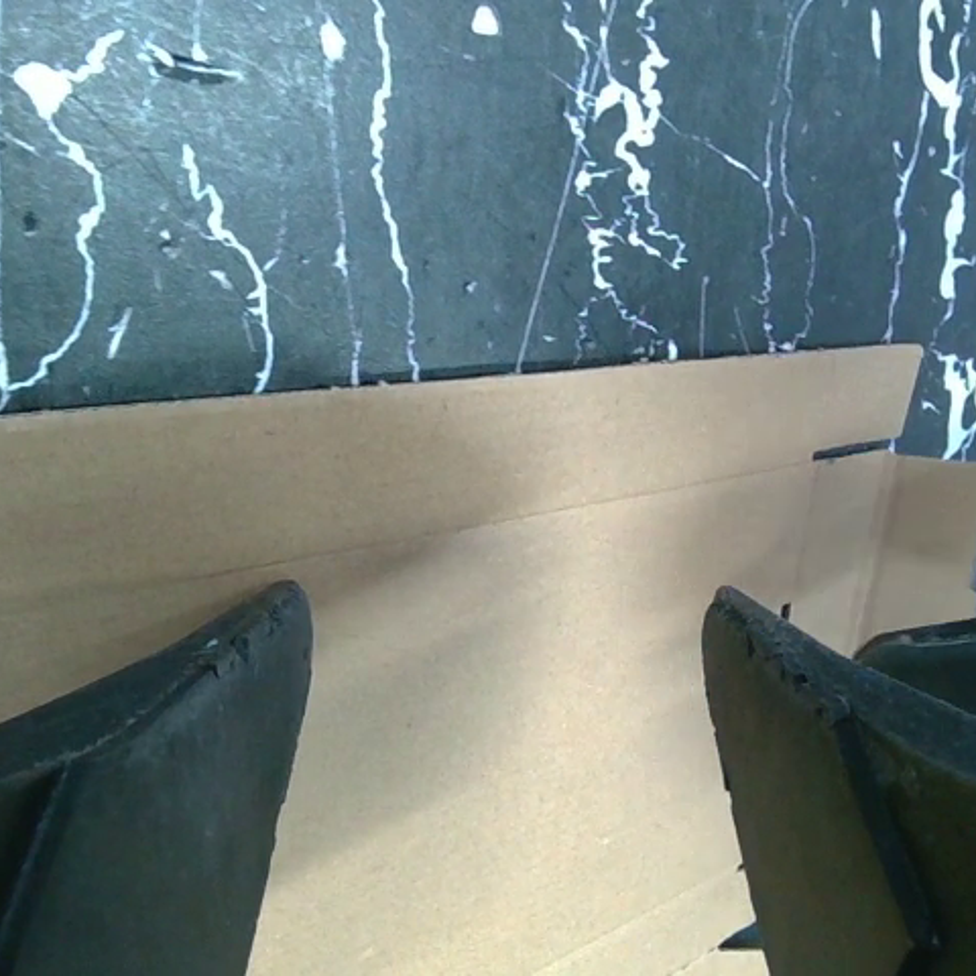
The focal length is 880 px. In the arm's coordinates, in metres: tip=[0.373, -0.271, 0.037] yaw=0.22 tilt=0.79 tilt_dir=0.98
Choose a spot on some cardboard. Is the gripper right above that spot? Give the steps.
Cardboard: at (509, 519)
Where the gripper would land: (433, 556)
Offset right in the image: about 0.018 m
Offset up in the image: about 0.003 m
Image right, in the arm's axes = (cos(yaw), sin(yaw)) = (cos(0.22), sin(0.22)) = (0.976, 0.218)
Image up, in the arm's axes = (-sin(yaw), cos(yaw)) = (-0.218, 0.976)
Move = offset right * image right + offset up * image up = 0.018 * (0.976, 0.218) + 0.003 * (-0.218, 0.976) = (0.017, 0.007) m
Target = tip + move = (0.373, -0.271) + (0.017, 0.007) = (0.390, -0.264) m
Distance to move = sqrt(0.017^2 + 0.007^2) = 0.018 m
Lined up (within 0.02 m)? 0.018 < 0.02, so yes
